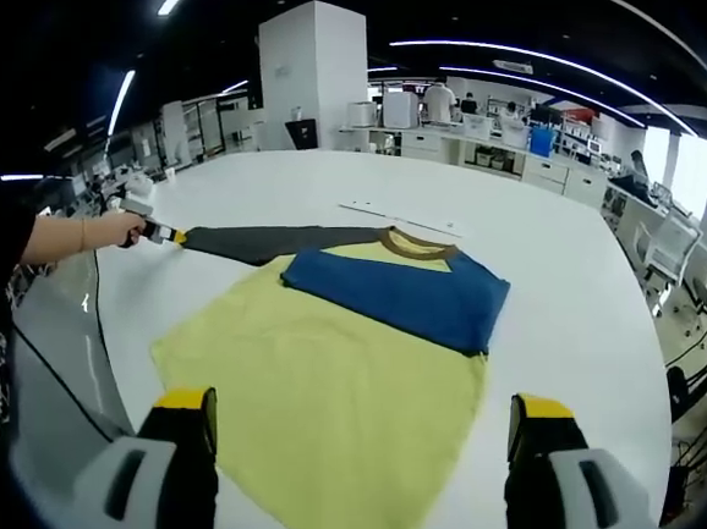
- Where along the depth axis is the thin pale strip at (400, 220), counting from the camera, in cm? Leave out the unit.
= 52.1
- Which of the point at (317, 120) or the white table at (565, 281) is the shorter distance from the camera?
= white table at (565, 281)
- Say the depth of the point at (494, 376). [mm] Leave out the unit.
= 220
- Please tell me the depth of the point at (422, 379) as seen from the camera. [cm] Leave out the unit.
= 22.8
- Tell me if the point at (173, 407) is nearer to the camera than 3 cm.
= no
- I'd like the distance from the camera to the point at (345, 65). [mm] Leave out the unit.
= 2044
